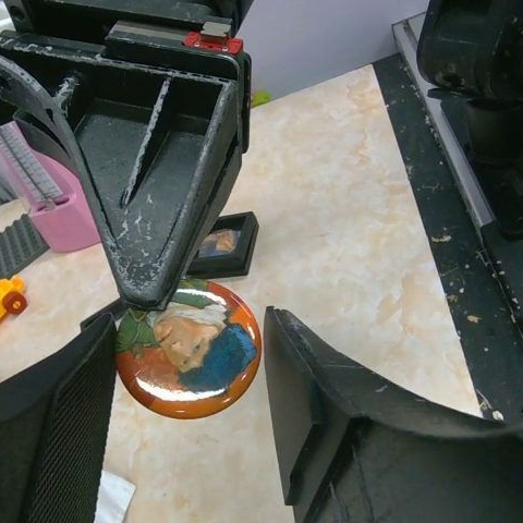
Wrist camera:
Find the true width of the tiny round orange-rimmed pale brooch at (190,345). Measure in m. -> 0.042 meters
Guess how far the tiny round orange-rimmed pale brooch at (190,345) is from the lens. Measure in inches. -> Depth: 5.3 inches.
